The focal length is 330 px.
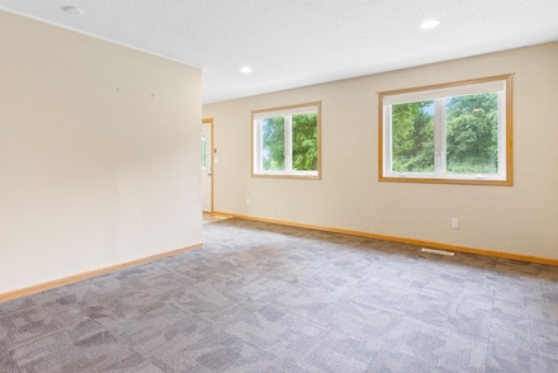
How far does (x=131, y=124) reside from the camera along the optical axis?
3.51m

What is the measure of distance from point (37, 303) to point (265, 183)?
4.16m

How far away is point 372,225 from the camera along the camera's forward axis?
507cm

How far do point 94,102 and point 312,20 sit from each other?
90.2 inches

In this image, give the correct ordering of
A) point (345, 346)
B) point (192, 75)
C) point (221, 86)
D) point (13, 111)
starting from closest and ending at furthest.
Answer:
point (345, 346), point (13, 111), point (192, 75), point (221, 86)

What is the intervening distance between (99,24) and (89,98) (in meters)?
0.71

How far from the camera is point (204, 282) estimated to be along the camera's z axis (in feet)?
10.3

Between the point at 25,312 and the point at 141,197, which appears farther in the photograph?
the point at 141,197

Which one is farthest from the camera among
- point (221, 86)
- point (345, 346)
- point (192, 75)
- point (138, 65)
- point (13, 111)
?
point (221, 86)

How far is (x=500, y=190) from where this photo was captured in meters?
4.18

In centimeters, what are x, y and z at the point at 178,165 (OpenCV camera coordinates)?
(-131, -28, 409)

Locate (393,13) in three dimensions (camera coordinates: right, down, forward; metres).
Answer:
(0.97, -1.50, 2.86)

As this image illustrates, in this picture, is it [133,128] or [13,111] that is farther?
[133,128]

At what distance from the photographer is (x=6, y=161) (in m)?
2.56

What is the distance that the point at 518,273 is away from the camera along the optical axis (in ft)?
11.9

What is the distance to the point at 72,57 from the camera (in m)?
2.95

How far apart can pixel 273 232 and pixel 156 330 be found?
10.5 feet

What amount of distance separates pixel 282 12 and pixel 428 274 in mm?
2881

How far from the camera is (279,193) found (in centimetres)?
605

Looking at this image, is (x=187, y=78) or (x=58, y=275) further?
(x=187, y=78)

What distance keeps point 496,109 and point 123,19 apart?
427cm

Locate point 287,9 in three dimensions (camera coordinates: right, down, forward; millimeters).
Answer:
(57, -1504, 2713)

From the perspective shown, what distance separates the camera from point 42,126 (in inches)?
109
